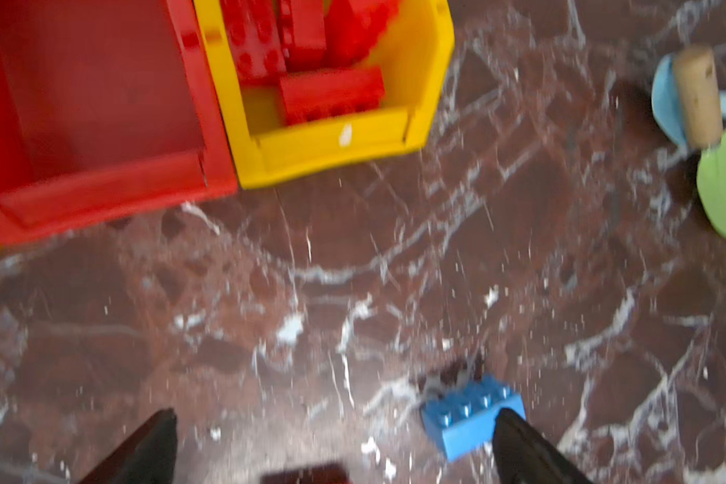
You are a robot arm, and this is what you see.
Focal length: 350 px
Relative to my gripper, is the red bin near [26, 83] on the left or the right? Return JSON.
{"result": "left"}
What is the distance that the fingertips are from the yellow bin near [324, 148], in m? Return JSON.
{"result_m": 0.145}
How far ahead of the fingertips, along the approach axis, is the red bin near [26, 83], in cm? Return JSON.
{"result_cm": 15.3}
